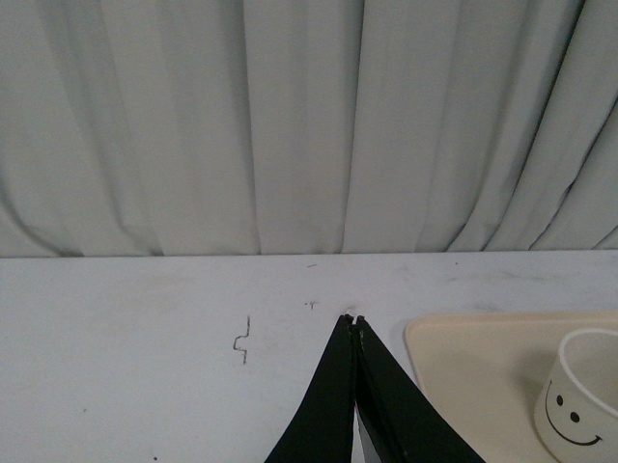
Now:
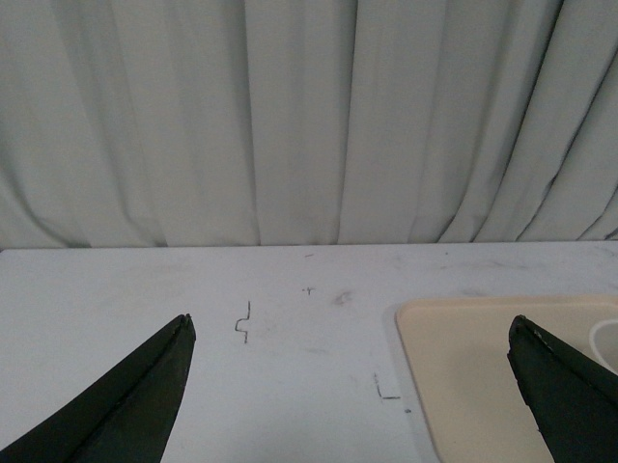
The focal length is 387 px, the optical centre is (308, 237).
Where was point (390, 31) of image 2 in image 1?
[400, 29]
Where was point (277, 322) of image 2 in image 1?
[278, 340]
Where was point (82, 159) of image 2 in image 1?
[72, 165]
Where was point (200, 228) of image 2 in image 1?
[197, 236]
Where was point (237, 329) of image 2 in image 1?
[235, 347]
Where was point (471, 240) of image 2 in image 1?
[482, 249]
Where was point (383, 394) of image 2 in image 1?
hidden
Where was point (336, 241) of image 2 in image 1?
[340, 250]
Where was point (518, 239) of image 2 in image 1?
[531, 248]
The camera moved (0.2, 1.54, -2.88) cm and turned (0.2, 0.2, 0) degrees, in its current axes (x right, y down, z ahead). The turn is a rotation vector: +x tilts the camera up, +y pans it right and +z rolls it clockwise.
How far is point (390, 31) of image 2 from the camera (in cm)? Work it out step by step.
In image 1: (400, 29)
Lens distortion: small
With the camera's turn undone = (400, 29) rotated by (-0.2, -0.2, 0) degrees = (398, 31)
Parallax in x = 398 - 390 = 8 px, too small to triangulate
Depth by eye ~ 41.9 cm
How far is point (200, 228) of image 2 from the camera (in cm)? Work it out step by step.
In image 1: (197, 236)
Lens distortion: small
With the camera's turn undone = (197, 236) rotated by (-0.2, -0.2, 0) degrees = (196, 237)
Parallax in y = 237 - 228 = 9 px, too small to triangulate
Depth by eye ~ 57.6 cm
